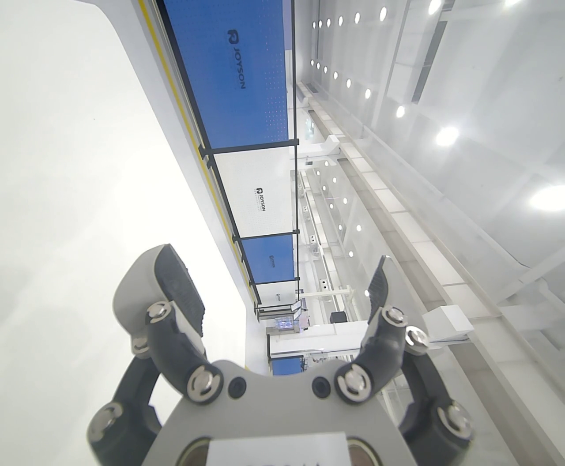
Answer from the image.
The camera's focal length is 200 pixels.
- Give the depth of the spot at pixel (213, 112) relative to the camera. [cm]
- 159.0 cm.
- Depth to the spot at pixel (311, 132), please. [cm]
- 619.6 cm.
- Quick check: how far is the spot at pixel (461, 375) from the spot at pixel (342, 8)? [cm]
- 847.3 cm.
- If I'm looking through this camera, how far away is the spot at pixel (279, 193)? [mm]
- 2031 mm.
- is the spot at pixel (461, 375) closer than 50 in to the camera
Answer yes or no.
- No.
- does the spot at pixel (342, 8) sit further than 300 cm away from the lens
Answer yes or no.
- Yes.
